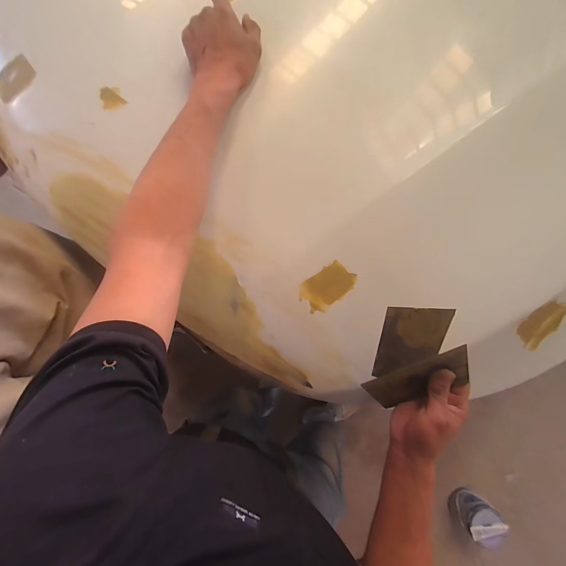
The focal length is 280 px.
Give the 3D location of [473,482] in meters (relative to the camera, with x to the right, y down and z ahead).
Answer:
(0.989, 1.037, 1.469)

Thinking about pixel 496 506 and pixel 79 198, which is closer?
pixel 79 198

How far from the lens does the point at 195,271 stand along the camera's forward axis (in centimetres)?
44.6

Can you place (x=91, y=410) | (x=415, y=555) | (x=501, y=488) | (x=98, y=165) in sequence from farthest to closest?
(x=501, y=488), (x=98, y=165), (x=415, y=555), (x=91, y=410)

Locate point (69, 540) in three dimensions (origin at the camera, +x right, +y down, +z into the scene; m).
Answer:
(-0.113, 0.137, 0.150)

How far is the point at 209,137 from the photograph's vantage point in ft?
1.201

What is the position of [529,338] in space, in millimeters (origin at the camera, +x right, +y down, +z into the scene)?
(372, 84, 426)

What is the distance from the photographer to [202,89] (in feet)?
1.237

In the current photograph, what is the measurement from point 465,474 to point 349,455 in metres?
0.638

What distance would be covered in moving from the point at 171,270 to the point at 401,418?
363 millimetres

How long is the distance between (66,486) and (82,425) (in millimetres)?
33

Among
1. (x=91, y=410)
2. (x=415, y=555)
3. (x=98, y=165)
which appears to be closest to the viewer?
(x=91, y=410)

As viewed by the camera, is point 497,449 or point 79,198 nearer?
point 79,198

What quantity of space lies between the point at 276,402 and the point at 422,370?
3.714ft

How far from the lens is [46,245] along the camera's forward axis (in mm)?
497

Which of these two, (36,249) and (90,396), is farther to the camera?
(36,249)

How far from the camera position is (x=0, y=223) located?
0.458 metres

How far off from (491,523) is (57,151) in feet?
6.471

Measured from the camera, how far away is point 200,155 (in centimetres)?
35.9

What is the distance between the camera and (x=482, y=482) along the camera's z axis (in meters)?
1.455

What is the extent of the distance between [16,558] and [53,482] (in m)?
0.032

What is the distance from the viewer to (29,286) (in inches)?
17.28

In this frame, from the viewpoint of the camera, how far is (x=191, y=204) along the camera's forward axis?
34.2 cm
